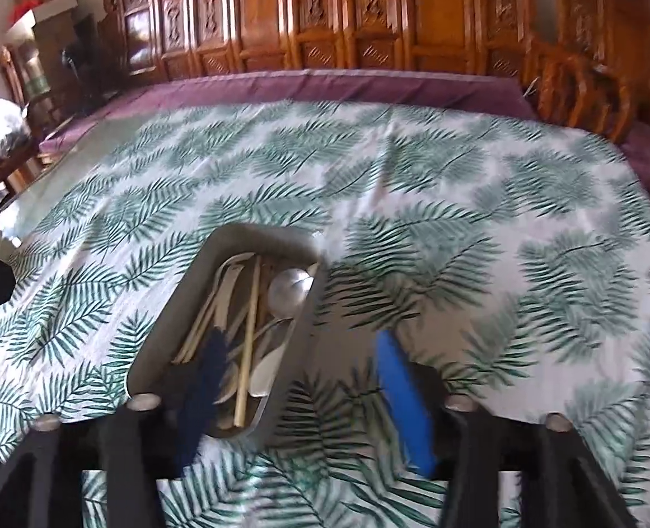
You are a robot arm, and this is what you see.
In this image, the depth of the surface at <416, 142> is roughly 52.9 cm.
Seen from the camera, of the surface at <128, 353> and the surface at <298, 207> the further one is the surface at <298, 207>.
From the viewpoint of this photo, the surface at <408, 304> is 33.0 cm away.
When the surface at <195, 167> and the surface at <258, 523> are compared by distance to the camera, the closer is the surface at <258, 523>.
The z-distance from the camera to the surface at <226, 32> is 119.0 cm.
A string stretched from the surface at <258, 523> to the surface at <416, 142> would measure 54.9 cm.
